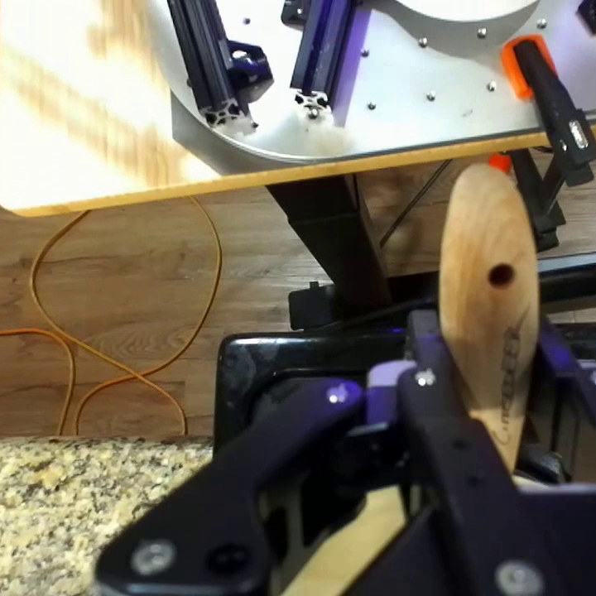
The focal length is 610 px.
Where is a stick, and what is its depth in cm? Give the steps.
Location: (490, 249)
Edge pixels: (439, 317), (539, 317)
Span in pixels = 539 − 439 = 100 px
Real span ≈ 2.4 cm
Distance = focal length × real span ÷ span in pixels = 610 × 2.4 ÷ 100 = 14.6 cm
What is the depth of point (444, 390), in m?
0.12
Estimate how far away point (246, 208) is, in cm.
137.1
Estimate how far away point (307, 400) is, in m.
0.12
